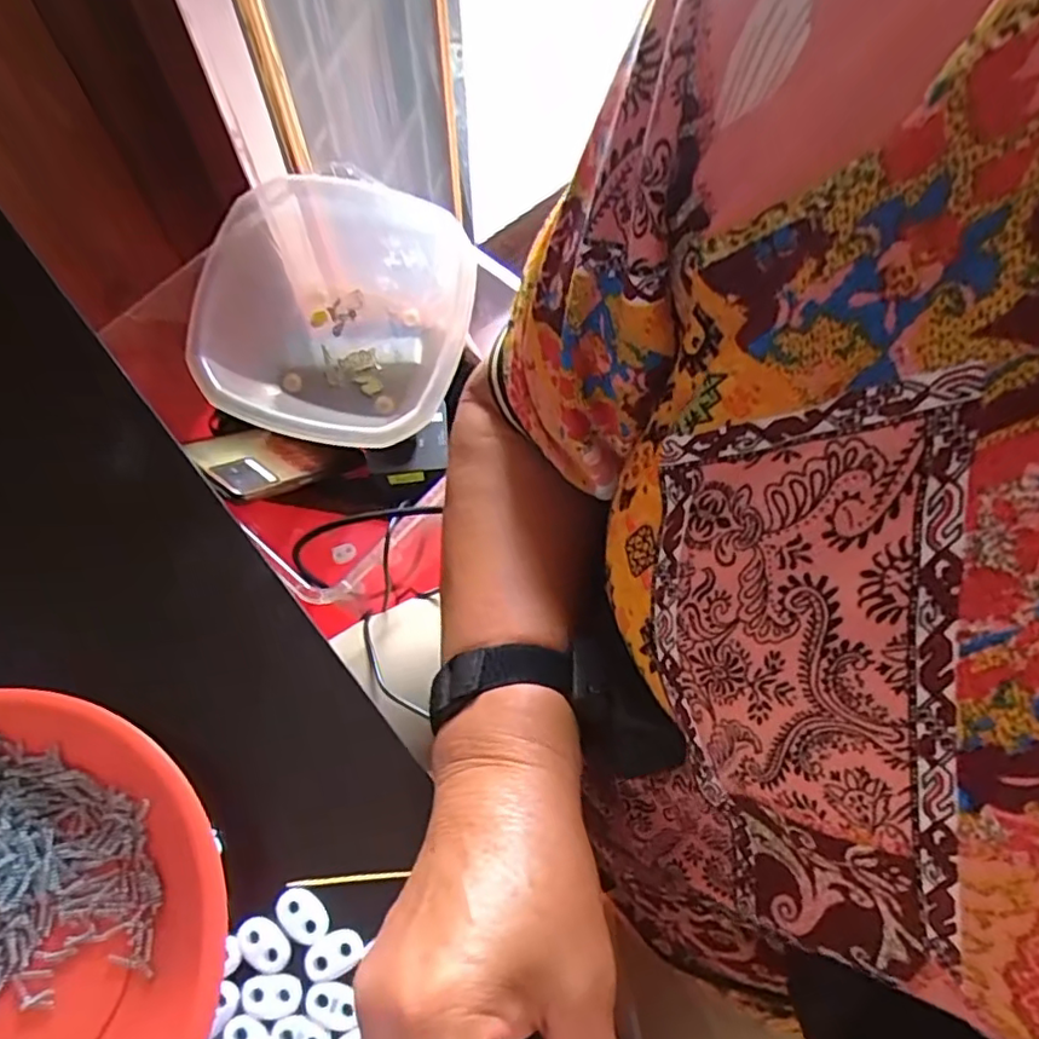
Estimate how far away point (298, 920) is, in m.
0.27
